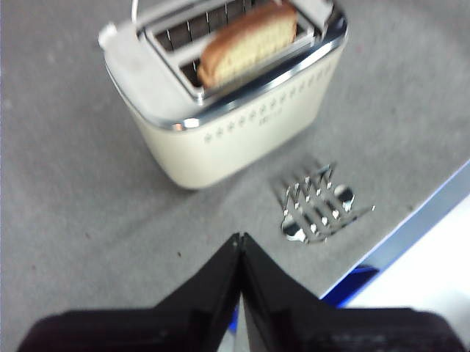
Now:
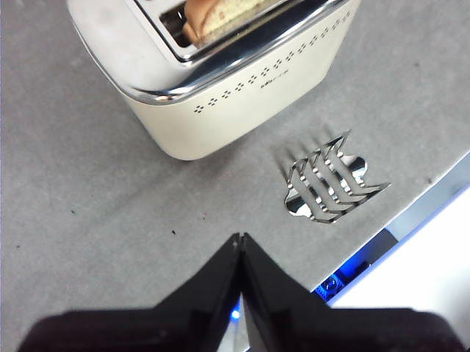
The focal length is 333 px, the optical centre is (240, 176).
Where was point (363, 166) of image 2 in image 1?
[351, 198]
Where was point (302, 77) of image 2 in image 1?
[293, 117]
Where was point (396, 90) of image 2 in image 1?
[377, 131]
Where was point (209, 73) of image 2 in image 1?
[217, 109]
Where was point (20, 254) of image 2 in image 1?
[36, 274]
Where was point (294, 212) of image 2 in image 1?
[290, 235]
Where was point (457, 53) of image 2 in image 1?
[428, 101]
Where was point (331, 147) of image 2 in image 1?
[321, 178]
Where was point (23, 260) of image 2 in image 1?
[38, 280]
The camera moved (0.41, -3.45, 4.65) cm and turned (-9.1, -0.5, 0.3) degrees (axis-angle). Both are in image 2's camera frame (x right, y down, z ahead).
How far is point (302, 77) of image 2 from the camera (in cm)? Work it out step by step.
In image 1: (293, 117)
Lens distortion: small
With the camera's turn undone = (293, 117) rotated by (9.1, 0.5, -0.3) degrees = (298, 60)
Parallax in y = 60 − 77 = -17 px
Pixels from centre = 60 − 176 = -116 px
Depth = (focal length × move down − pixels from centre × move ahead) ÷ parallax = (333 × (-3.45) − (-116) × 4.65) ÷ (-17) = (-1148.85 − (-539.4)) ÷ (-17) = -609.45 ÷ (-17) = 35.9 cm
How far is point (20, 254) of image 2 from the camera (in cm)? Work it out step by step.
In image 1: (36, 274)
Lens distortion: small
With the camera's turn undone = (36, 274) rotated by (9.1, 0.5, -0.3) degrees = (47, 219)
Parallax in y = 219 − 254 = -35 px
Pixels from centre = 219 − 176 = 43 px
Depth = (focal length × move down − pixels from centre × move ahead) ÷ parallax = (333 × (-3.45) − 43 × 4.65) ÷ (-35) = (-1148.85 − 199.95) ÷ (-35) = -1348.8 ÷ (-35) = 38.5 cm
